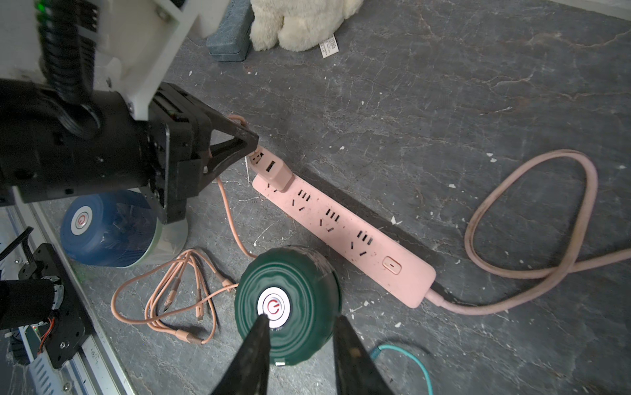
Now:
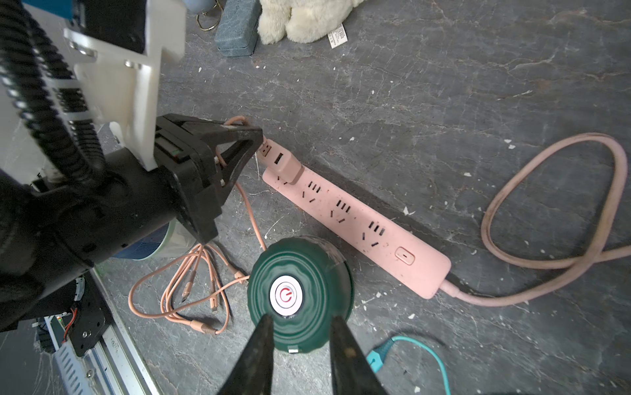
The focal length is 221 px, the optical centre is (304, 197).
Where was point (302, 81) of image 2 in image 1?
[293, 89]
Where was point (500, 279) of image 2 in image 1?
[482, 289]
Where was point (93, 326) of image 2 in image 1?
[72, 336]
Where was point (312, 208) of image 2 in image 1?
[301, 216]
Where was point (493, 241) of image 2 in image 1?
[476, 251]
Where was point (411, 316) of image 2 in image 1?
[397, 325]
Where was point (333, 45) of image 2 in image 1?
[325, 55]
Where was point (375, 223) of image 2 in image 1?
[363, 233]
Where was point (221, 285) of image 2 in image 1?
[208, 293]
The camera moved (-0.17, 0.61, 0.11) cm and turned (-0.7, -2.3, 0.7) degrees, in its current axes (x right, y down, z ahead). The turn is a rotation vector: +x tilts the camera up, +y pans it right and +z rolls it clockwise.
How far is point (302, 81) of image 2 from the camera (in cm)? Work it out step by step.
Same point in image 1: (293, 89)
Lens distortion: small, but non-square pixels can throw off triangulation
Estimated depth ≈ 34.2 cm
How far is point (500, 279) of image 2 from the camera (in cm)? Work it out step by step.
Same point in image 1: (482, 289)
Lens distortion: small, but non-square pixels can throw off triangulation
Estimated depth ≈ 21.8 cm
